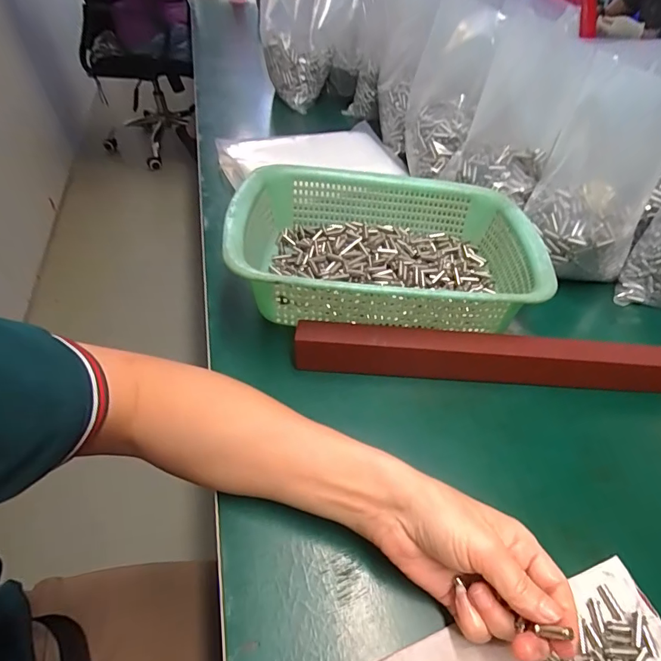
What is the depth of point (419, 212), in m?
0.397
